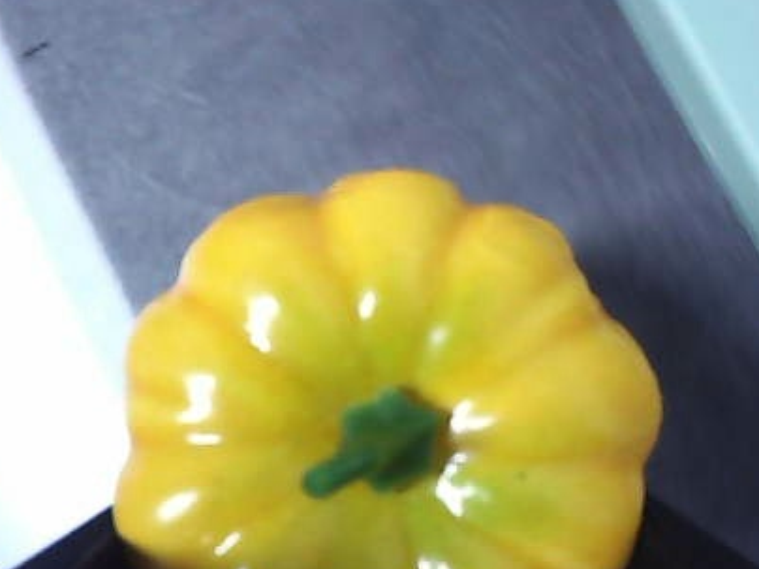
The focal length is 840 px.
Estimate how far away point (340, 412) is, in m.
0.106
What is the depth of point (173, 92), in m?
0.242
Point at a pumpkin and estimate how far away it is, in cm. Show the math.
Pixel: (386, 444)
Endpoints: (128, 352), (631, 547)
Size in the image = √((631 − 128)² + (547 − 352)²) = 539 px
True size ≈ 6.9 cm
Depth = focal length × true size / size in the image = 840 × 6.9 / 539 = 10.8 cm
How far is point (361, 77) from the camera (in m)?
0.233
